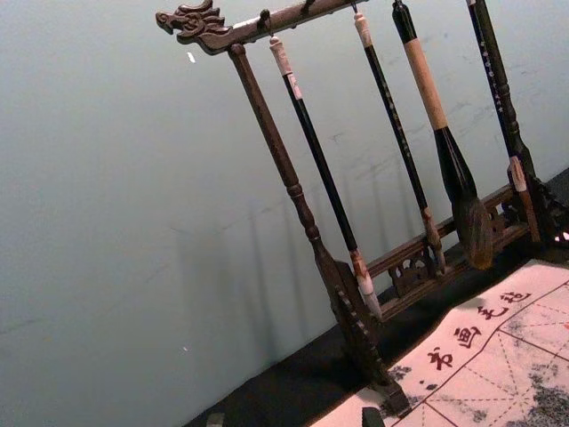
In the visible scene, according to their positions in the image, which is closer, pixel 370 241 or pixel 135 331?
pixel 135 331

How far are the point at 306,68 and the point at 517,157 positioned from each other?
0.211m

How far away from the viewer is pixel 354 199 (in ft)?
1.299

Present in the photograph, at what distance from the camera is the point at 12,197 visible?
308mm

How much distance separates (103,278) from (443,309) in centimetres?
31.0

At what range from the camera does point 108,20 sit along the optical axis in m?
0.310

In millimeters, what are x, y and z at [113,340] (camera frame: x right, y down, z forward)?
(-174, 133, 351)

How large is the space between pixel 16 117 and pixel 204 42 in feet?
0.662

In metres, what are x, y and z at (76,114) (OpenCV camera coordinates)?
(-0.190, -0.085, 0.314)

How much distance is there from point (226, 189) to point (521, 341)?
0.281 meters

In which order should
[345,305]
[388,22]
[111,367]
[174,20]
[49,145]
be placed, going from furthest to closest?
[388,22] > [111,367] > [49,145] > [345,305] > [174,20]

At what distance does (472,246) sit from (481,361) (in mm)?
76

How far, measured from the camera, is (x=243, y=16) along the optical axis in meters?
0.347

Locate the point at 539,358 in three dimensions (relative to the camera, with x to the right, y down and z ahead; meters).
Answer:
(0.150, 0.088, 0.205)

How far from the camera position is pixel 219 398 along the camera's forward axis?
383mm

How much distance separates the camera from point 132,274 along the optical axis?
13.79 inches

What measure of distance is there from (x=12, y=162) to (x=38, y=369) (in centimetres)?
19.7

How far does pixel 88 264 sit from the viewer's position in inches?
13.24

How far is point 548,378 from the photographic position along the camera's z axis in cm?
19.3

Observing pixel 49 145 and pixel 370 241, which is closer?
pixel 49 145

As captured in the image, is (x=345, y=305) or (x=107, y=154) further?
(x=107, y=154)

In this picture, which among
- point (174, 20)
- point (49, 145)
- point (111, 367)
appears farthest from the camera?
point (111, 367)

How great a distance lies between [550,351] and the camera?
0.205 meters
